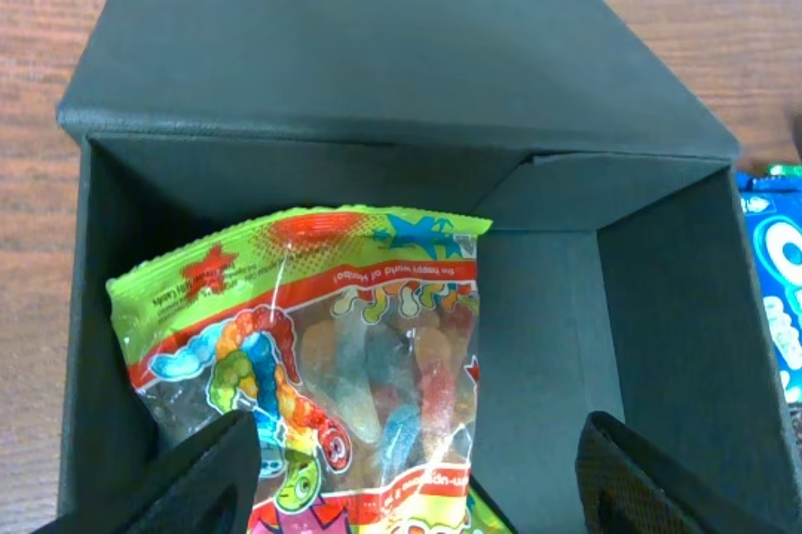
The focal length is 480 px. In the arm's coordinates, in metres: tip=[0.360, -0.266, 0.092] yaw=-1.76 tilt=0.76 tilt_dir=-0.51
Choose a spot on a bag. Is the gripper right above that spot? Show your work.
Bag: pixel (339, 349)
Going straight down, the gripper lands at: (352, 419)
Offset right in the image: about -0.005 m
Offset up in the image: about 0.023 m
Image right, in the arm's axes = (cos(yaw), sin(yaw)) = (cos(-1.76), sin(-1.76)) = (-0.188, -0.982)
Image up, in the arm's axes = (-sin(yaw), cos(yaw)) = (0.982, -0.188)
Move = offset right * image right + offset up * image up = -0.005 * (-0.188, -0.982) + 0.023 * (0.982, -0.188) = (0.024, 0.001) m
Target = tip + move = (0.360, -0.266) + (0.024, 0.001) = (0.384, -0.265) m
Distance to move = sqrt(0.024^2 + 0.001^2) = 0.024 m
Lined up (within 0.02 m)? 0.024 >= 0.02, so no
